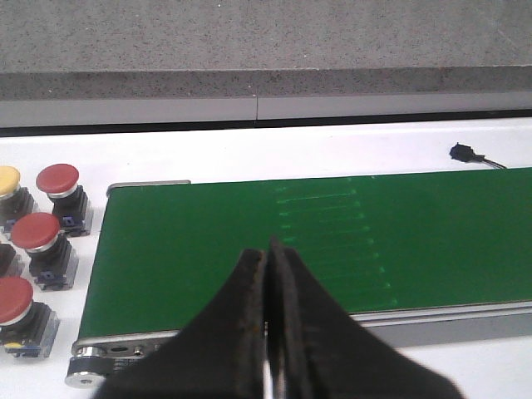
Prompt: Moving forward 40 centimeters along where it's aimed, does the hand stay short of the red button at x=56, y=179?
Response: No.

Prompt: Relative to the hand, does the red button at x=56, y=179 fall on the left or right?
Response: Left.

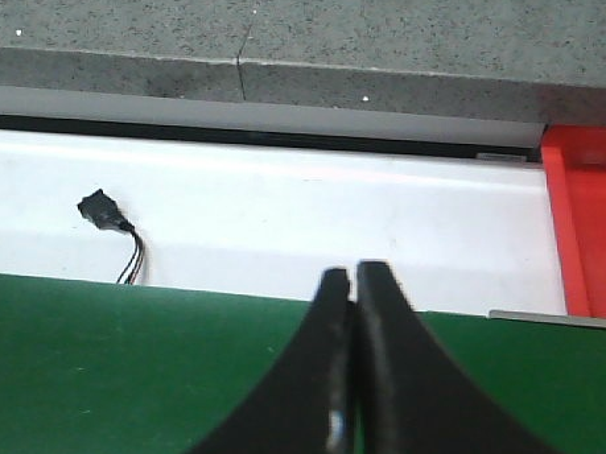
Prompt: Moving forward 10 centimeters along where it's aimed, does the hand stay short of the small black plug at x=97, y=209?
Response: Yes.

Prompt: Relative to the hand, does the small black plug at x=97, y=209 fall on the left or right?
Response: Left.

